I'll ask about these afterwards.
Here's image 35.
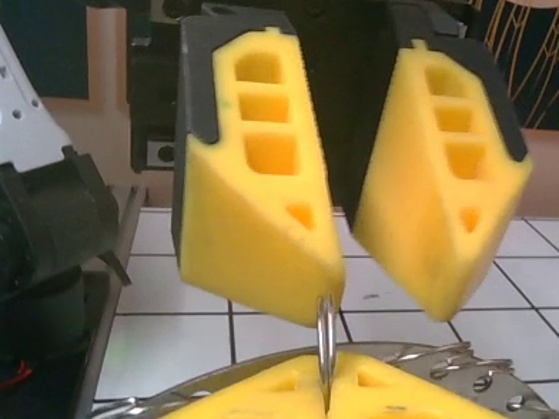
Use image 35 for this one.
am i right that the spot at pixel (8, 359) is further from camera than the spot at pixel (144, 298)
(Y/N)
N
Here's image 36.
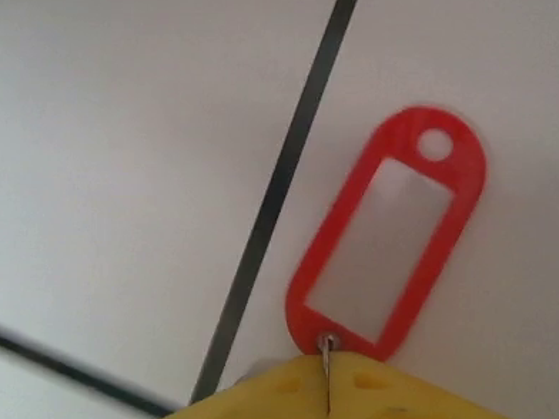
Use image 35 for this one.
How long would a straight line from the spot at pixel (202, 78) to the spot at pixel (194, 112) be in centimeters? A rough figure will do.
I'd say 1 centimeter.
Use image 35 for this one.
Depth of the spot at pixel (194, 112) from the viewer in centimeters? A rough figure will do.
That's 11 centimeters.
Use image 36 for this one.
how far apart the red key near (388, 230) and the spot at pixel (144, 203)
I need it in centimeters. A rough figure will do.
The distance is about 5 centimeters.
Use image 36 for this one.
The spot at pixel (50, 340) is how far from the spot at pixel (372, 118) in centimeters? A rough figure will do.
Straight line: 7 centimeters.
